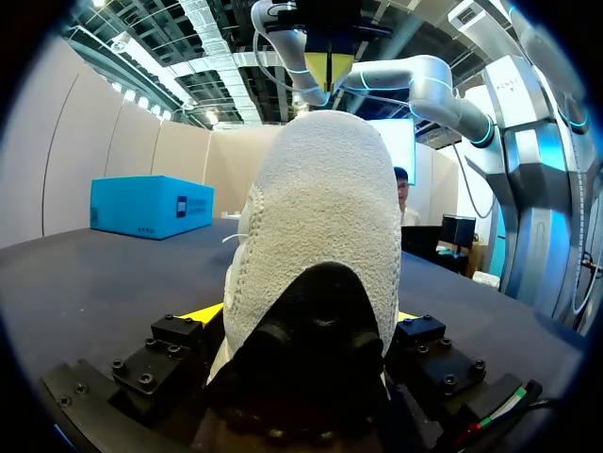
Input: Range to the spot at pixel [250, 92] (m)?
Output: About 4.245 m
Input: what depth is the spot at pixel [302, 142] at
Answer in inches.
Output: About 2.9 in
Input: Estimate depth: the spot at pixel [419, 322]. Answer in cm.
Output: About 7.0 cm
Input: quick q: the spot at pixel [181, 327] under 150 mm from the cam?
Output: Yes
